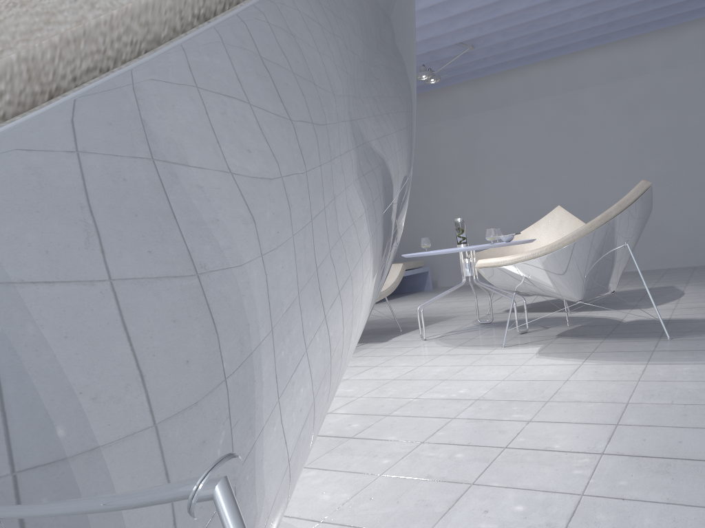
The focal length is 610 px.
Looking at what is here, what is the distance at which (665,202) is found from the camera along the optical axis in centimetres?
664

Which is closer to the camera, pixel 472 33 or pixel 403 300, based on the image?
pixel 472 33

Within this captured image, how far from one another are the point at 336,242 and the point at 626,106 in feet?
24.0

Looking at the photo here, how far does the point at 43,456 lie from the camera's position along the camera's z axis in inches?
8.7

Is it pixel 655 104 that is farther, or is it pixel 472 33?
pixel 655 104

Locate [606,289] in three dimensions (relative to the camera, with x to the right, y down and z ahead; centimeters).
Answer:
(128, 13, 308)

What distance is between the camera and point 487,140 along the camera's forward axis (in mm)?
7606

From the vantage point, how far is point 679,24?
6.44 metres

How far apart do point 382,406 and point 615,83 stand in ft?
19.4

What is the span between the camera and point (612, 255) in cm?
293

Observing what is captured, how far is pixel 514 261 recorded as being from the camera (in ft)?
9.59

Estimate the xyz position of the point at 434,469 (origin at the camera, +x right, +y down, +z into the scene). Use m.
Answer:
(0.21, 0.53, 1.58)

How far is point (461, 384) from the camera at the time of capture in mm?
2469

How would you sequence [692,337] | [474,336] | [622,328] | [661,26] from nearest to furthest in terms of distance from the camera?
[692,337] < [622,328] < [474,336] < [661,26]

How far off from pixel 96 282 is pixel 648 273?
22.4 ft

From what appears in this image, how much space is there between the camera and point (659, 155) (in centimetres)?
663

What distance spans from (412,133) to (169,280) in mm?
197

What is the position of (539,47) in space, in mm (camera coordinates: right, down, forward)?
(1967, -2286, 6425)

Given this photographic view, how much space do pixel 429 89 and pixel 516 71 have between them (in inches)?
41.7

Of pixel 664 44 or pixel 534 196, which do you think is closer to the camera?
pixel 664 44

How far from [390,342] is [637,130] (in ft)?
15.0

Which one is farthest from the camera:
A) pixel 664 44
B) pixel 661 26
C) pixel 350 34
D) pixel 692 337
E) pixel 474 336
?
pixel 664 44

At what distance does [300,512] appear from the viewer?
4.63 ft
